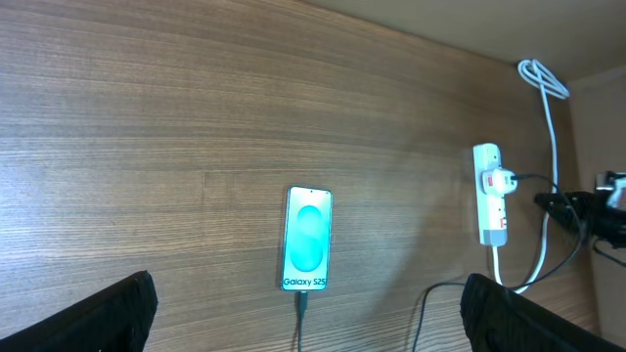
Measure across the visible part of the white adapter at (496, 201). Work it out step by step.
True size ≈ 20.4 cm
Endpoints: (493, 143), (500, 246)
Apparent size = √((500 − 493)² + (246 − 143)²) = 103 px
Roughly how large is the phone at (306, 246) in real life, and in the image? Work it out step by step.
True size ≈ 14.4 cm
Endpoints: (304, 291), (310, 188)
Apparent size = √((310 − 304)² + (291 − 188)²) = 103 px
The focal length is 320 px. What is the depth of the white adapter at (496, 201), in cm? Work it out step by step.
Distance = focal length × true size ÷ apparent size = 320 × 20.4 ÷ 103 = 63.4 cm
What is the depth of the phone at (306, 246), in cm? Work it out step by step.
Distance = focal length × true size ÷ apparent size = 320 × 14.4 ÷ 103 = 44.7 cm
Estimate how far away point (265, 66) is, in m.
0.47
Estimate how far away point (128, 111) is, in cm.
37.9
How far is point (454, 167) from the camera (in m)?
0.62
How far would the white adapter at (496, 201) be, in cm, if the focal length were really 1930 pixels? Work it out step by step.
Distance = focal length × true size ÷ apparent size = 1930 × 20.4 ÷ 103 = 382.3 cm
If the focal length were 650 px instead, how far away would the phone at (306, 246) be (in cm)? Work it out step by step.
Distance = focal length × true size ÷ apparent size = 650 × 14.4 ÷ 103 = 90.9 cm
